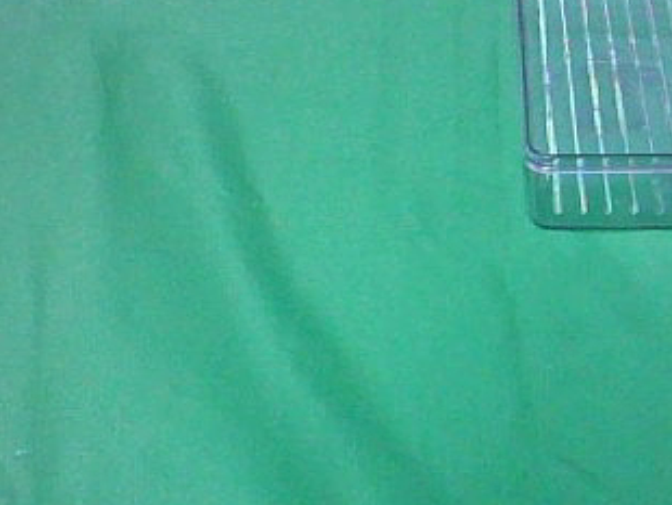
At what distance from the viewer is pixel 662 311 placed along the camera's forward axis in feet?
1.385

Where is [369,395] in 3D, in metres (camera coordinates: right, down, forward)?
(0.013, 0.054, 0.408)

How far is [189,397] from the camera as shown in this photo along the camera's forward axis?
413mm

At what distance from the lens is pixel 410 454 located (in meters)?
0.392

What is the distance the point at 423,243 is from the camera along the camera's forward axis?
45.2cm

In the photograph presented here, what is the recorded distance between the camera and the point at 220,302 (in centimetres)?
44.0

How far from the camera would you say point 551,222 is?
0.453 m

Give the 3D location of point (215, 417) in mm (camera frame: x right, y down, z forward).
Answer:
(-45, 62, 407)

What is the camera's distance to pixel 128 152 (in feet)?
1.629

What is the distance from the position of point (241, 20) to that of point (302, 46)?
0.038 metres

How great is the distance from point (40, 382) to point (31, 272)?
5.5 centimetres

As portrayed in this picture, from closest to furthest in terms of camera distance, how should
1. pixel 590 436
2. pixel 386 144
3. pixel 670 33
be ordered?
pixel 590 436 < pixel 386 144 < pixel 670 33

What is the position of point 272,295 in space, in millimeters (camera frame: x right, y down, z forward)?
(-26, 18, 440)

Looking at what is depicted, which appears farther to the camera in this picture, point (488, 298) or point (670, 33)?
point (670, 33)

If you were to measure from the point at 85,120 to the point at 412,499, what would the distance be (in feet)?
0.807

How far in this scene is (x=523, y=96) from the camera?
46.2cm

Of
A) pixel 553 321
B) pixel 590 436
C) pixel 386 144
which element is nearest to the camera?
pixel 590 436

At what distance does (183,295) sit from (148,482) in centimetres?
8.2

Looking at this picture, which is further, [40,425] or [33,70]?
[33,70]

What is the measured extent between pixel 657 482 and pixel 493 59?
0.755ft

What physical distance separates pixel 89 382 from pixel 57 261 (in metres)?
0.065

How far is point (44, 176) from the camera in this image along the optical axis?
49.1cm
